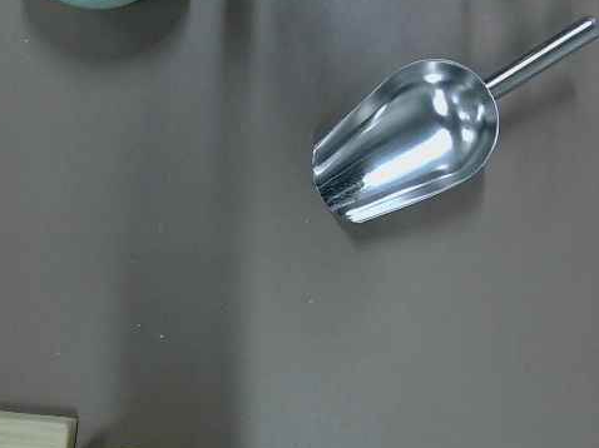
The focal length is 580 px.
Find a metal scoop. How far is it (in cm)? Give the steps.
Position in the image: (420, 135)
Endpoints: (418, 61), (492, 150)
Apparent span = √((492 − 418)² + (150 − 61)²) = 116 px
True span ≈ 8.7 cm
Distance from the camera = focal length × true span / apparent span = 580 × 8.7 / 116 = 43.5 cm
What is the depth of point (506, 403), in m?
0.453
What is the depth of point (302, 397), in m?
0.449
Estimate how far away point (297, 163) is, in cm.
46.6
